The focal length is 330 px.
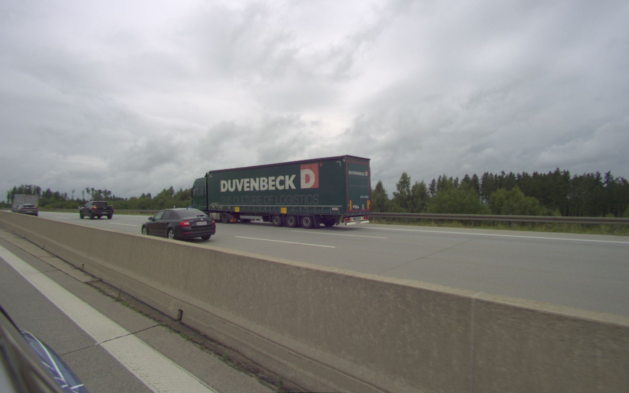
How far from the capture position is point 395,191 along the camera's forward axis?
1803 centimetres

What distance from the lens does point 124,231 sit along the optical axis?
2029 centimetres

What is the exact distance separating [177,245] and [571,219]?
1836 centimetres

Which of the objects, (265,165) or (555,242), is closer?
(555,242)

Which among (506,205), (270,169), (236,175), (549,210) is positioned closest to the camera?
(270,169)

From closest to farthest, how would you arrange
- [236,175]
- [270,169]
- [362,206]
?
[362,206], [270,169], [236,175]

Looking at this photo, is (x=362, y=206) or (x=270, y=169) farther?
(x=270, y=169)

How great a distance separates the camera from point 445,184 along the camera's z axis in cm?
5524

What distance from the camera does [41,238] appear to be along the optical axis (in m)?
11.3

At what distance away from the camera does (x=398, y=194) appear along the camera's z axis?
18.2 meters

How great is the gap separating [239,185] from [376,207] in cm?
1121

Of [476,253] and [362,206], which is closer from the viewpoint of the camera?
[476,253]

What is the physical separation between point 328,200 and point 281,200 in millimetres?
3770

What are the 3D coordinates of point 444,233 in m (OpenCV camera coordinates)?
(6.63, 1.83, 16.05)

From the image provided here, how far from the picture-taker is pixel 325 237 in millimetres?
15283

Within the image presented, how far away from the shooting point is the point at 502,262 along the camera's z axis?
886 centimetres

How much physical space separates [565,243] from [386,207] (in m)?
7.42

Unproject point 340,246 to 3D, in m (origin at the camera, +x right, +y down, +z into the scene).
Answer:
(1.17, 1.88, 12.36)

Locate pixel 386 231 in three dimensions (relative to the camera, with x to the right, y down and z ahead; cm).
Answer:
(422, 189, 1792)

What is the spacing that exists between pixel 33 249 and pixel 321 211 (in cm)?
1259

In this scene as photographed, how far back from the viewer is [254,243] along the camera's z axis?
44.0ft

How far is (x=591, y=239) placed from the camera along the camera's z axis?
42.5 ft

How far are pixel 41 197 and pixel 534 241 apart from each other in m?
96.8
